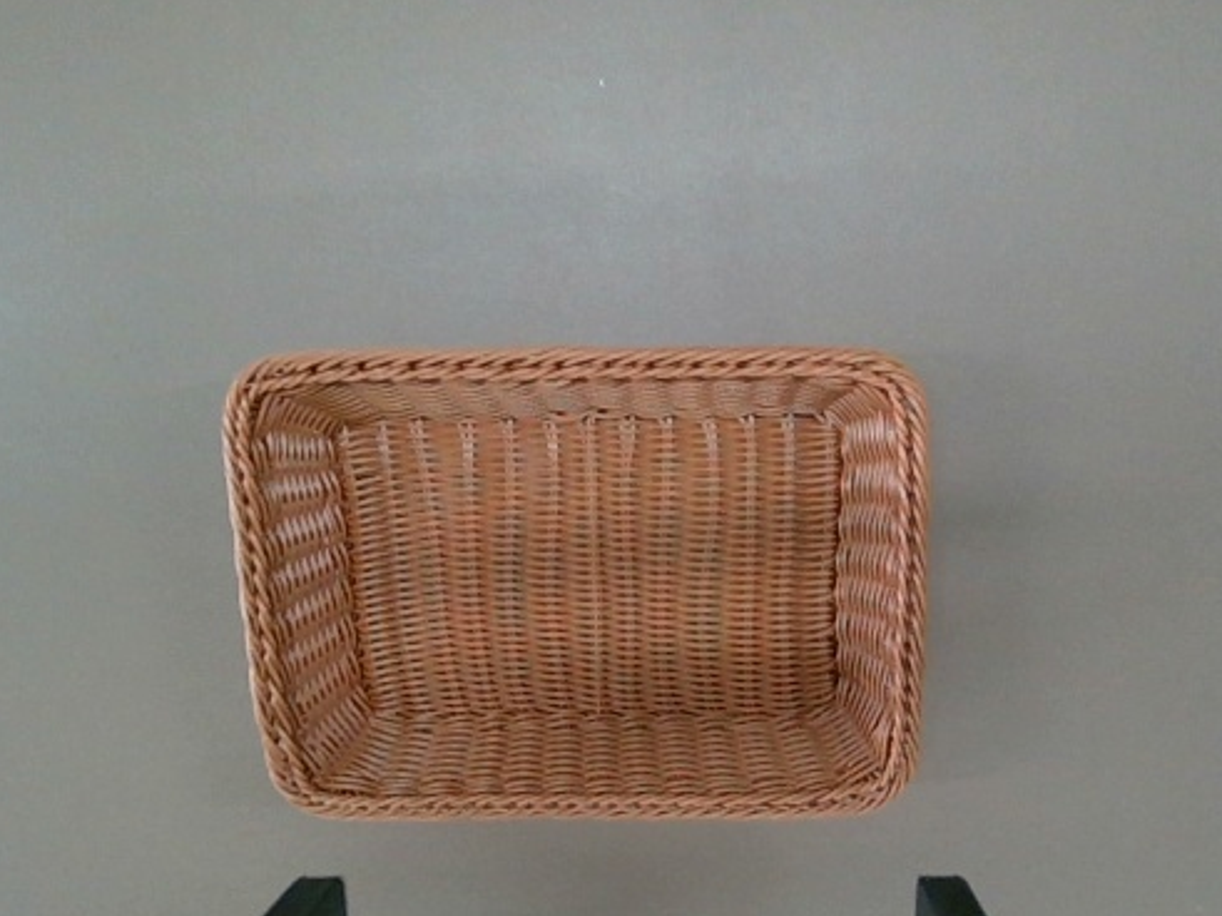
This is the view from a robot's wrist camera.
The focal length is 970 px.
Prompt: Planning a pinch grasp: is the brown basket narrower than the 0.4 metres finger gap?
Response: Yes

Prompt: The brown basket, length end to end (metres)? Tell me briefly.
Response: 0.339 metres or so.

